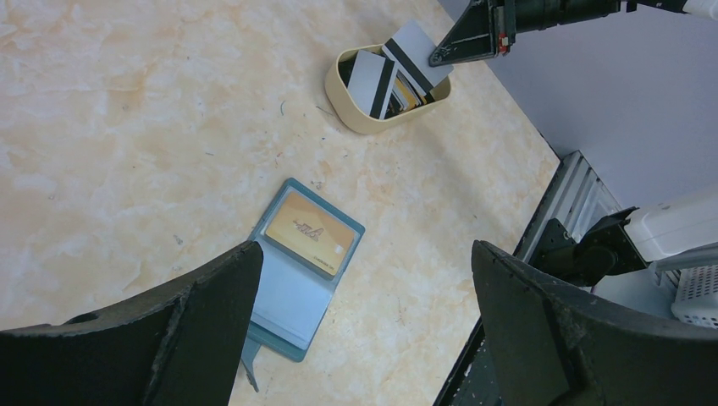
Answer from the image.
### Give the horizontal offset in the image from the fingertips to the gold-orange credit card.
0.062 metres to the left

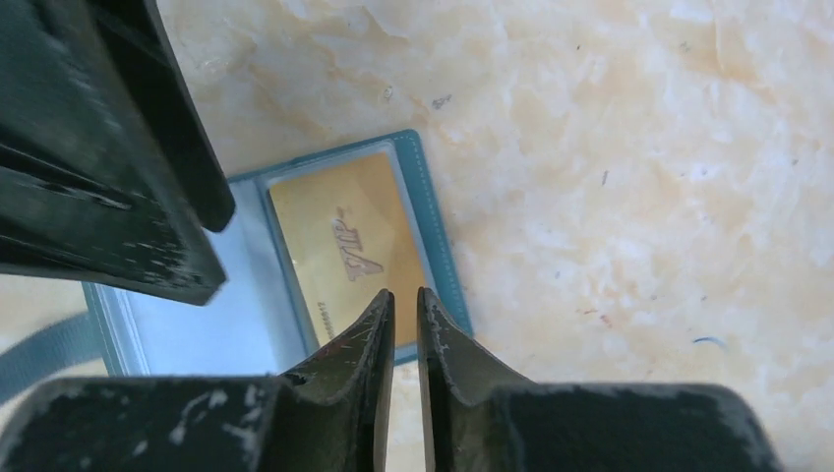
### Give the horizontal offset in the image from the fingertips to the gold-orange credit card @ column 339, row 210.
0.030 metres to the left

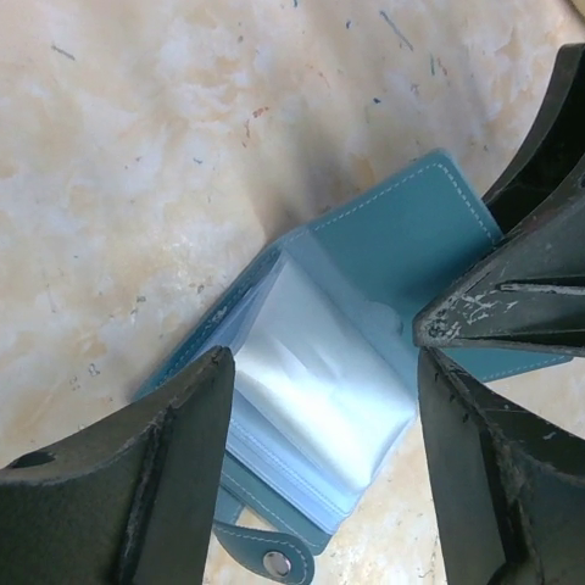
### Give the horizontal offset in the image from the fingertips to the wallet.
0.006 metres to the left

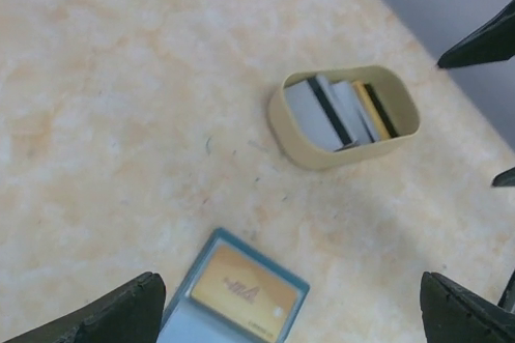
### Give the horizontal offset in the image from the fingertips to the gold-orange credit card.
0.045 metres to the left

